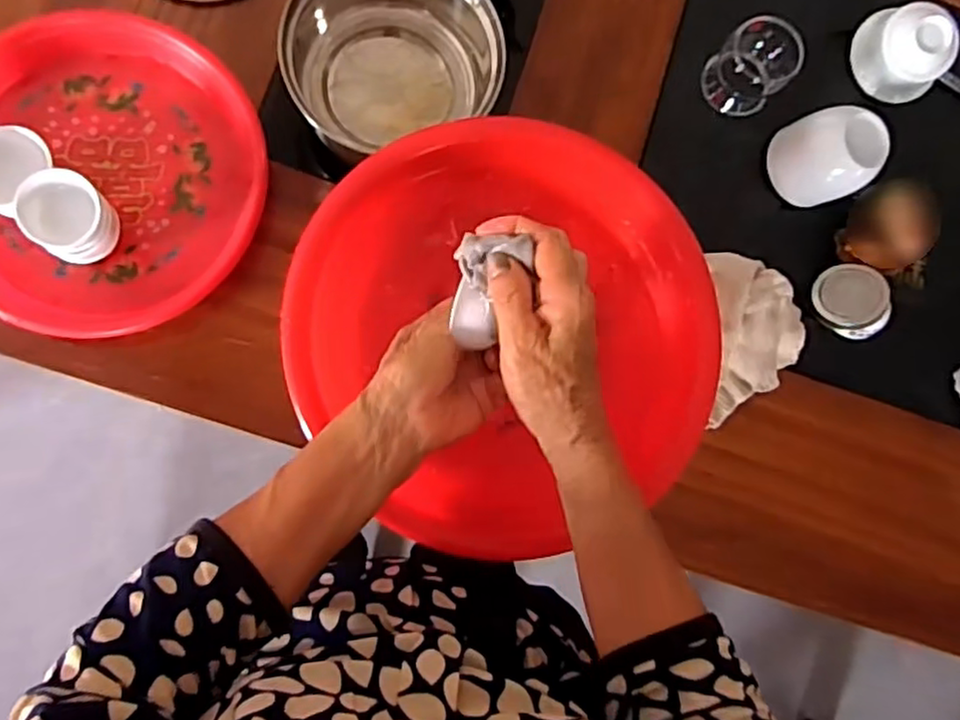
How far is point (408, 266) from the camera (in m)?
0.471
